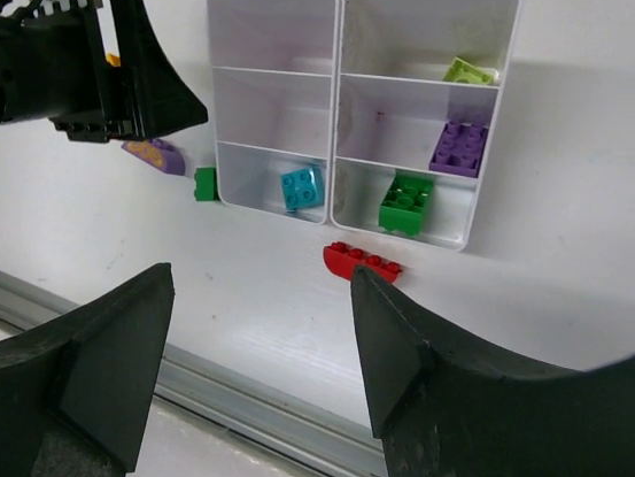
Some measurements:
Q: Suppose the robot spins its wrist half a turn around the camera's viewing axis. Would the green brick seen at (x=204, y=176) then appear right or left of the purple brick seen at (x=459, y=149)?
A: right
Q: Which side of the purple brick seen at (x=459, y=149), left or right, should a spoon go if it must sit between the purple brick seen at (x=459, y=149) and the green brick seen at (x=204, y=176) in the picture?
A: left
